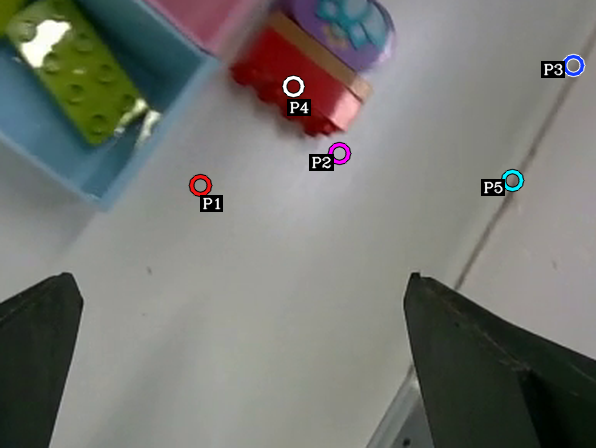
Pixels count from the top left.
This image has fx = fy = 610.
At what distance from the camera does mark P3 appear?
410 mm
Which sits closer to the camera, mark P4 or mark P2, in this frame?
mark P4
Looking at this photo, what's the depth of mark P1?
310 mm
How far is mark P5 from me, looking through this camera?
394 mm
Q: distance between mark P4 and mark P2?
59 mm
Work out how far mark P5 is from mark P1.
206 mm
